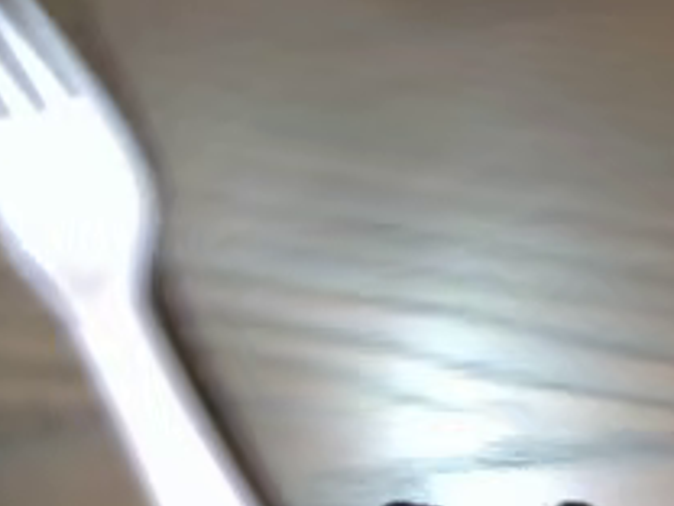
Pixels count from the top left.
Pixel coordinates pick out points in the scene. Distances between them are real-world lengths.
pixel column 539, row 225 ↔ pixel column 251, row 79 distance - 57 mm
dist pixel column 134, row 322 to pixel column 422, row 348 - 54 mm
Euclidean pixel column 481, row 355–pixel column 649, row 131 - 53 mm
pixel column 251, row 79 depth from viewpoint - 182 mm
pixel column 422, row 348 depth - 200 mm
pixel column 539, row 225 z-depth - 189 mm
